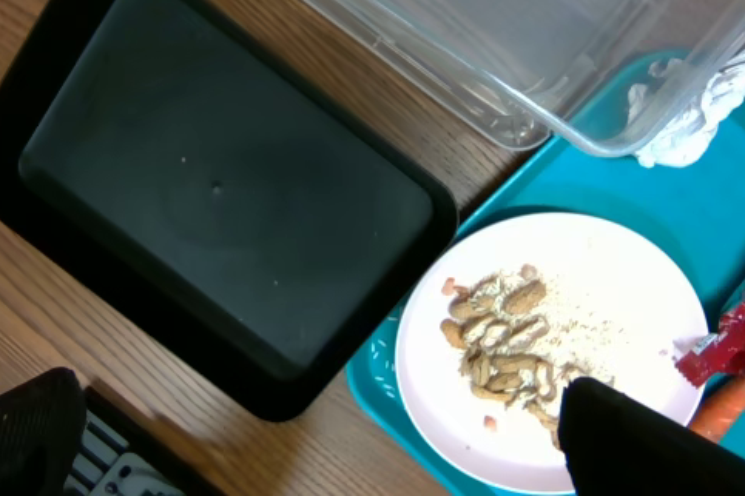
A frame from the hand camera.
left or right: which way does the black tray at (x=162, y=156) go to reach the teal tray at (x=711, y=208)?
Right.
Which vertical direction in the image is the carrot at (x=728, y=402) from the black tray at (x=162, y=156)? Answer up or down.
Down.
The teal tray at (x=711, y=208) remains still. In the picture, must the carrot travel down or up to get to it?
Up.
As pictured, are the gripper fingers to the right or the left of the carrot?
Left.
